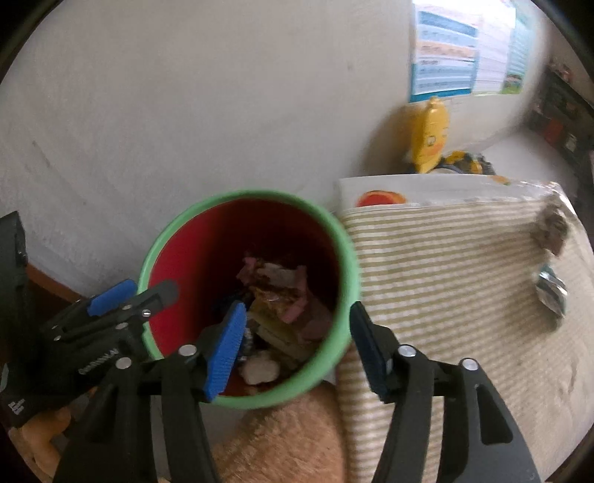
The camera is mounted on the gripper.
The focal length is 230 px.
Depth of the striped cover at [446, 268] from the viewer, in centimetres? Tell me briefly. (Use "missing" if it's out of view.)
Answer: Roughly 20.6 cm.
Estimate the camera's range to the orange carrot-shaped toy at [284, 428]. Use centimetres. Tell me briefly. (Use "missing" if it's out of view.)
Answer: missing
